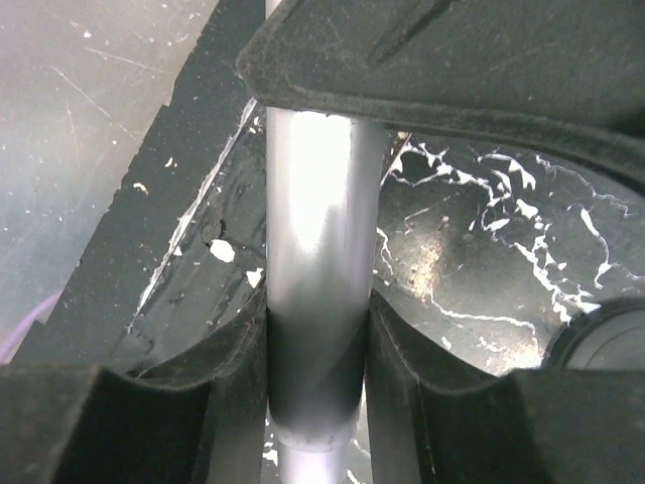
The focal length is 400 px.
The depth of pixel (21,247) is 28 centimeters.
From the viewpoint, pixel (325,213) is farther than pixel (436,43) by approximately 3 centimeters.
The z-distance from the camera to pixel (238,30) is 26 centimeters.
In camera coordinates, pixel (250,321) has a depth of 11 centimeters.
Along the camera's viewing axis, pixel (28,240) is 28 centimeters out.
